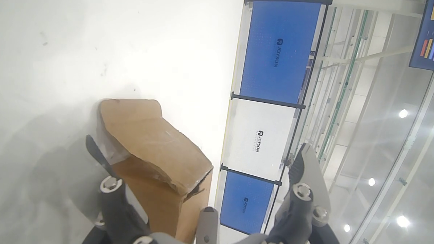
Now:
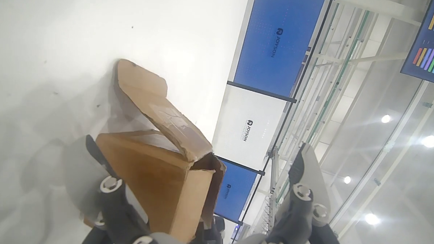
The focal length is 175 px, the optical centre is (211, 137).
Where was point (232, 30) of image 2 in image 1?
[226, 60]
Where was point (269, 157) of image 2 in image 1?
[285, 165]
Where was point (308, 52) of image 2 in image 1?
[312, 56]
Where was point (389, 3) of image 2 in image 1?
out of view
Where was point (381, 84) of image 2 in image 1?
[392, 79]
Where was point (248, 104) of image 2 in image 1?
[257, 115]
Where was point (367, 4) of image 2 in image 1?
[364, 4]
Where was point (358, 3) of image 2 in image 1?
[355, 4]
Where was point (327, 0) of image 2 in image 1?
[323, 5]
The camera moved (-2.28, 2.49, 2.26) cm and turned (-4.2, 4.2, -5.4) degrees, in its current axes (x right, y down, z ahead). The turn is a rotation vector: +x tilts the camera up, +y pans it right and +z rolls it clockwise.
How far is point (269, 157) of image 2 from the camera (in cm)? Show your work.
Same point in image 1: (285, 165)
Lens distortion: small
Without the rotation = (285, 165) rotated by (4.2, -4.2, 5.4) degrees = (267, 157)
Disparity in x = 267 − 269 = -2 px, too small to triangulate
Estimated depth ≈ 335.2 cm
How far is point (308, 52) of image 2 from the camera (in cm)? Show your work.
Same point in image 1: (312, 56)
Lens distortion: small
Without the rotation = (312, 56) rotated by (4.2, -4.2, 5.4) degrees = (306, 53)
Disparity in x = 306 − 308 = -2 px, too small to triangulate
Estimated depth ≈ 264.0 cm
